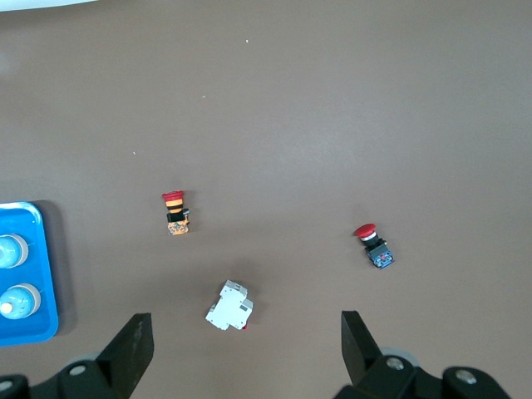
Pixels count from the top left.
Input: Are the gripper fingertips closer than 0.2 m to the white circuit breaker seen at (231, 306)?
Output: No.
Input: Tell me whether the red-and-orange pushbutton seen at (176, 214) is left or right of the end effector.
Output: left
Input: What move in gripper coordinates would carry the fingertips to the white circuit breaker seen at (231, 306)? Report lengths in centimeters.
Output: left: 5.1, then down: 17.8, then forward: 40.0
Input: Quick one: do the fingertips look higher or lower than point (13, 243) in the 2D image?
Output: Lower.
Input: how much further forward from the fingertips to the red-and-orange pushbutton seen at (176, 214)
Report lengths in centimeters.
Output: 41.9
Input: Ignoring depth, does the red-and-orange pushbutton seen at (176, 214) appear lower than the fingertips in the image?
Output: No.
